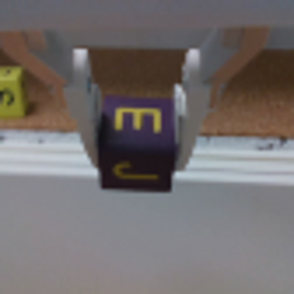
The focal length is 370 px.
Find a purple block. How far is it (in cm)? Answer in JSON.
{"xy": [138, 148], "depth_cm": 18.3}
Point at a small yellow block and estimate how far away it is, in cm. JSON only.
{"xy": [12, 99], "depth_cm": 31.9}
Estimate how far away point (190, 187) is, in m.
0.266
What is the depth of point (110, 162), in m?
0.189
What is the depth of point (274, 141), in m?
0.290
